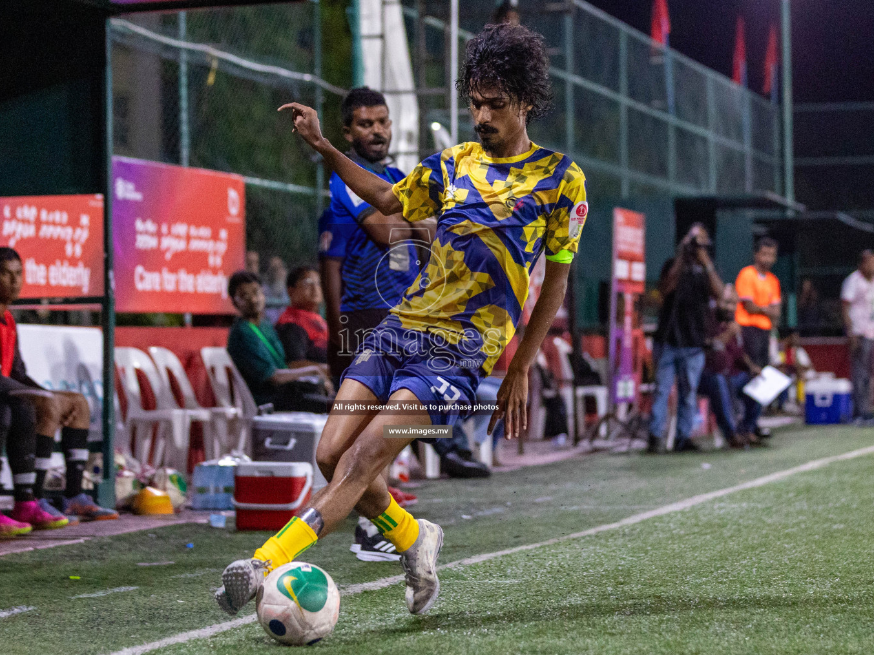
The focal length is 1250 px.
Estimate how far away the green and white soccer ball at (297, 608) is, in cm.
389.6
